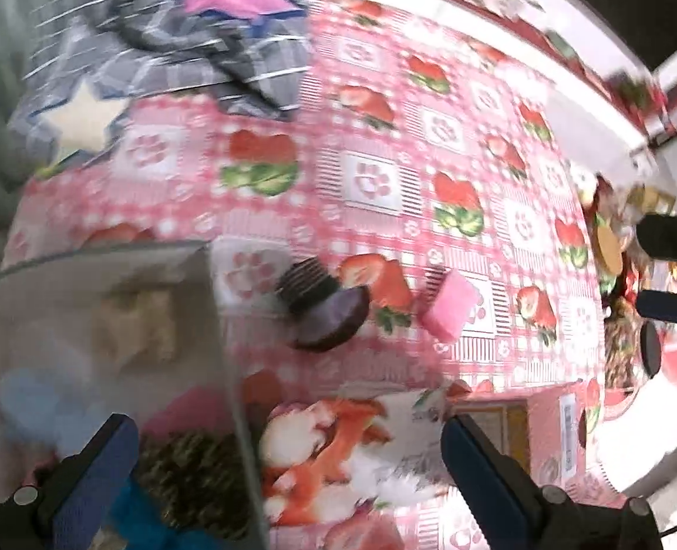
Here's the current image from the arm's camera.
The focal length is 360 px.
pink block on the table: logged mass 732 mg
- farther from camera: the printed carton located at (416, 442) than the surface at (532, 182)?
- No.
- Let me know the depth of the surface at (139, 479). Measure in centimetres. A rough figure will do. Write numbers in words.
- Nineteen centimetres.
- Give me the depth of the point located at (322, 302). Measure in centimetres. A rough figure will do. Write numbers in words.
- Twenty-eight centimetres.
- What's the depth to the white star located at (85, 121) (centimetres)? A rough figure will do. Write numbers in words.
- Twenty-nine centimetres.
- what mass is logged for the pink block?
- The pink block's logged mass is 732 mg.
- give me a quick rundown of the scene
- A table with a patterned cloth has a bin of mixed soft-looking items at the lower left and a plaid cloth with a star on it at the upper left. A small dark item and a pink block sit near the middle, with a printed packet and a pink box along the bottom. Jars and other clutter are off to the right.
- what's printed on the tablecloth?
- It has strawberries and paw prints on a pink and white checked pattern.
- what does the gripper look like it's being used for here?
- It looks like picking up small items from the table, possibly to sort them into the bin, though nothing is clearly held yet.
